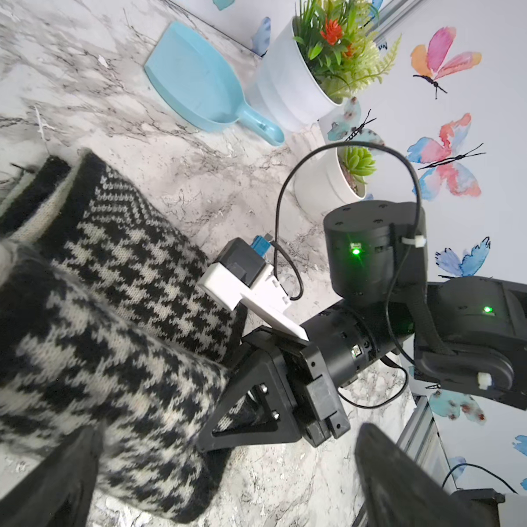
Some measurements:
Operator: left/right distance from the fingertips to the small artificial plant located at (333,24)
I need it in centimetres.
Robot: 13.8cm right
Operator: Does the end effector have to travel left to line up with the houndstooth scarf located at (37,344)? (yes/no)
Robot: yes
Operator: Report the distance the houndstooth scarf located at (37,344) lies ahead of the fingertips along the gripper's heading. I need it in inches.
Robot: ~1.5in
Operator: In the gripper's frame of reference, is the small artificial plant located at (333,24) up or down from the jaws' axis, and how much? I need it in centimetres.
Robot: 17.5cm up
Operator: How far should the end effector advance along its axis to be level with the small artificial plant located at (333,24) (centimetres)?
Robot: ~38.9cm
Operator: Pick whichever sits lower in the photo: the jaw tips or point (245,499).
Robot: point (245,499)
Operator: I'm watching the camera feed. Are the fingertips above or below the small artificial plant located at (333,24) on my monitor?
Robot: below
